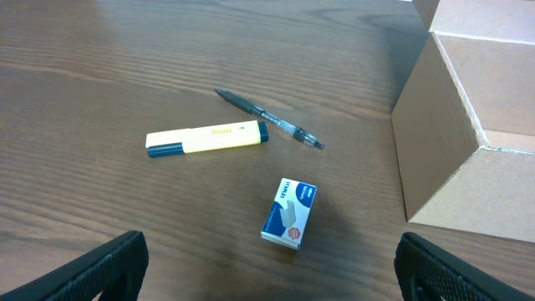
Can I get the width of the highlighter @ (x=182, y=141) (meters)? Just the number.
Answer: 0.023
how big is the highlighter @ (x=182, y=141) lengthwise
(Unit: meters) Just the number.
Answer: 0.116
